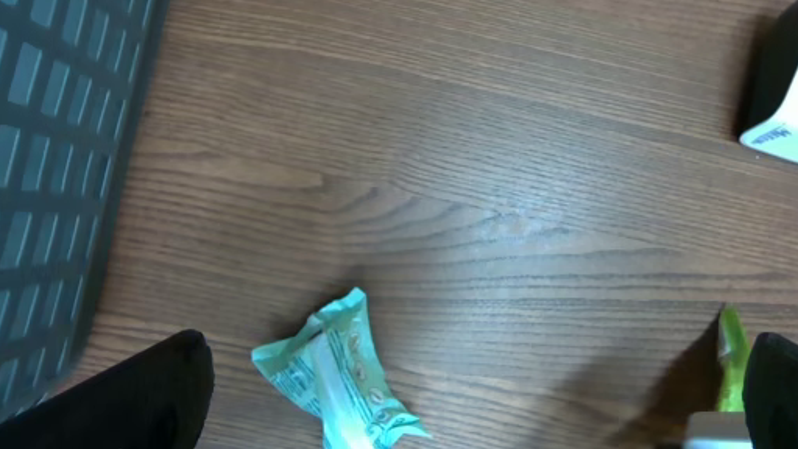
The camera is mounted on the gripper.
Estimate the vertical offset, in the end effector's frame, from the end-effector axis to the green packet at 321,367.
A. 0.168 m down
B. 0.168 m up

A

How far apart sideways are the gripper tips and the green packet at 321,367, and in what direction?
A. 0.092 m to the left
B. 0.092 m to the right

A

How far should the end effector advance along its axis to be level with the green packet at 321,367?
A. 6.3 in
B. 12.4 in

A

